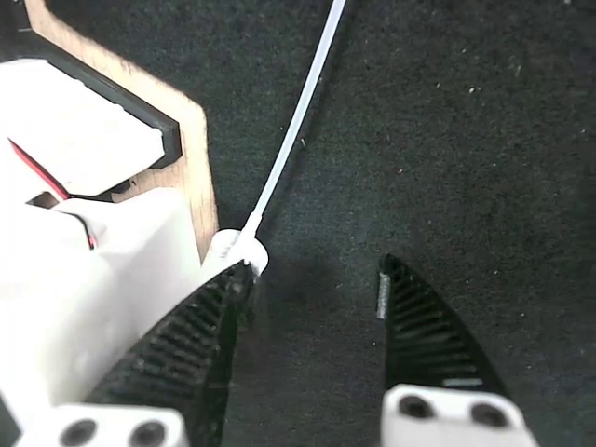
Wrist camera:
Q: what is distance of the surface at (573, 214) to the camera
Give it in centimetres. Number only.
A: 14.5
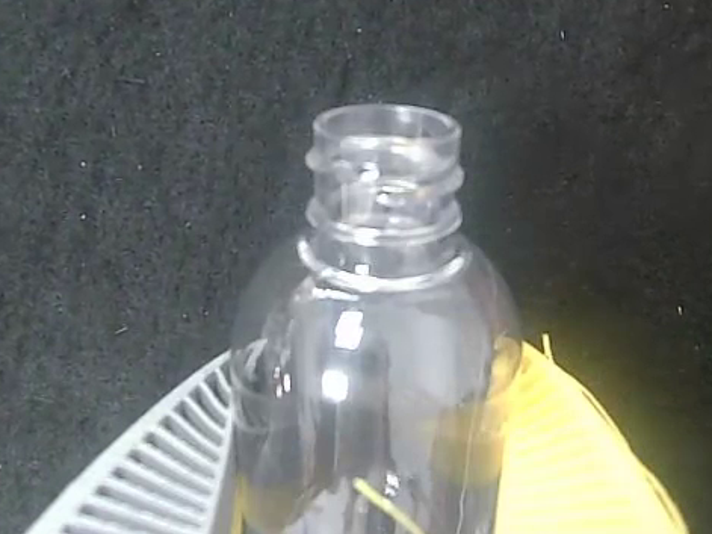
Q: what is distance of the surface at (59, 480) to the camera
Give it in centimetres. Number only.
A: 18.4
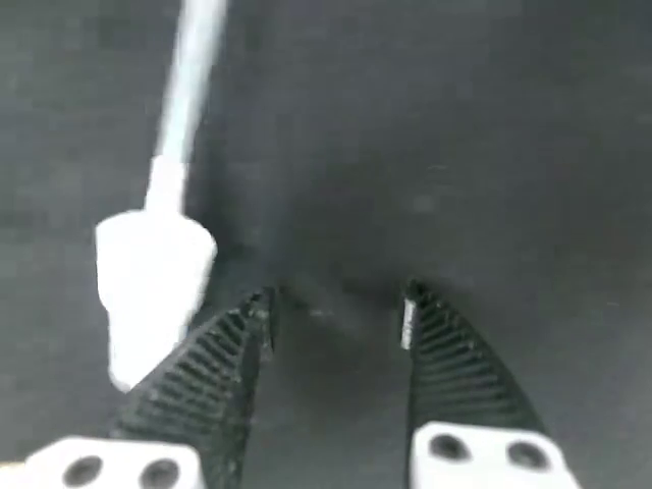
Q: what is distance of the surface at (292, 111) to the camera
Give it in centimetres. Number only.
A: 10.4
